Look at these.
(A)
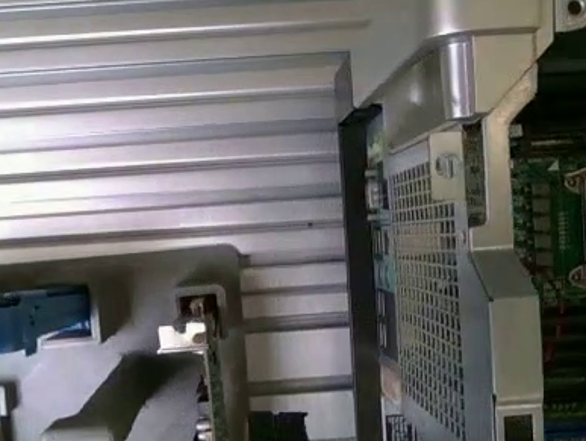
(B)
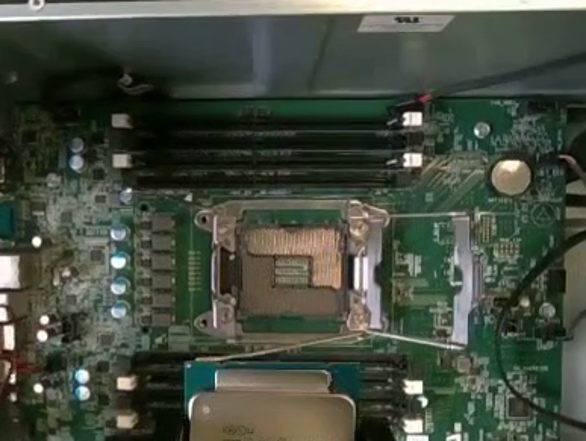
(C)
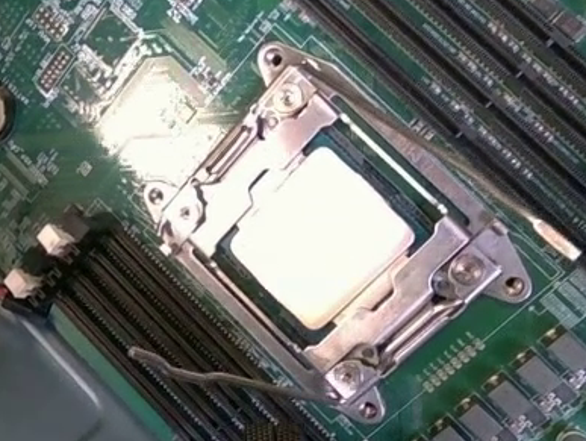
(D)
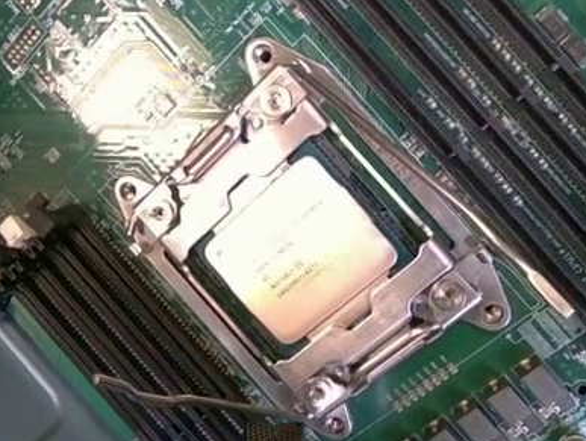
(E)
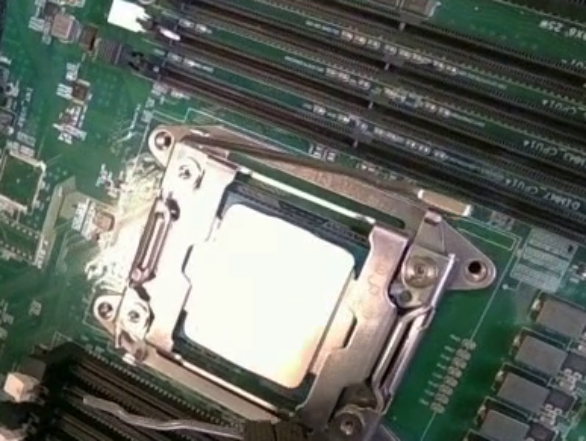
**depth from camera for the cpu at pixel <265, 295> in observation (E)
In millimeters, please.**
162 mm

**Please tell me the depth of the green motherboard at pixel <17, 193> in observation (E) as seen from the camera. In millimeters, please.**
188 mm

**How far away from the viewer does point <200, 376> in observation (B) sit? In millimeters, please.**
146 mm

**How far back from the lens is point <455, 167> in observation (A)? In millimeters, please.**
218 mm

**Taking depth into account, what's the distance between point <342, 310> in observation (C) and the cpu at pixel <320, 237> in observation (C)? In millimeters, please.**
22 mm

